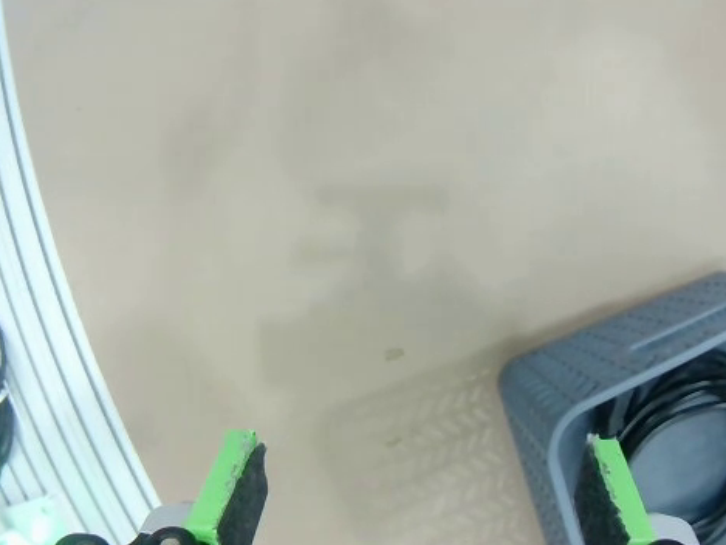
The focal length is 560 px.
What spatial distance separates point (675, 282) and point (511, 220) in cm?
13.0

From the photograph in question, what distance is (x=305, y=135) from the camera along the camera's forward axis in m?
0.338

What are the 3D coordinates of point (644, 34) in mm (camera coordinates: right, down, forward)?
(195, -170, 338)

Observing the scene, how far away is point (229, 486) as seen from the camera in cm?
10.7

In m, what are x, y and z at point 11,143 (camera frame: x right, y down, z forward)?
(-0.342, -0.126, 0.464)

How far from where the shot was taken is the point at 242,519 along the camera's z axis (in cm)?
10.9

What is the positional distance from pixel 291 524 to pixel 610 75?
374 mm

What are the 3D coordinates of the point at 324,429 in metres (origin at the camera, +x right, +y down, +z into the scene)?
(-0.026, 0.100, 0.351)

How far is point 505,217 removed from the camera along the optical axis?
345 millimetres

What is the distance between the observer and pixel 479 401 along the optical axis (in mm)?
353

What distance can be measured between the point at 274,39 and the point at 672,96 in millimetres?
273

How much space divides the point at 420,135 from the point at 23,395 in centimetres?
44.8

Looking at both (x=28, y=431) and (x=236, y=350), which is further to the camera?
(x=28, y=431)

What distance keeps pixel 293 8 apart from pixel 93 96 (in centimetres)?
14.3

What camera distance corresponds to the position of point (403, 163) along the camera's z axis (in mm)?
341

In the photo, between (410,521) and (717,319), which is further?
(410,521)

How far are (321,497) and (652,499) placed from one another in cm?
24.5

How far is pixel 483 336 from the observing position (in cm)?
35.0

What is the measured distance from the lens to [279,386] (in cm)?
34.8

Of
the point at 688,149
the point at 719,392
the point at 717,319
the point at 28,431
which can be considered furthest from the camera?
the point at 28,431

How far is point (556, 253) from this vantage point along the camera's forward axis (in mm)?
347

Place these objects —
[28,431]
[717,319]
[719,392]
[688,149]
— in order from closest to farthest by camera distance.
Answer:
[717,319], [719,392], [688,149], [28,431]
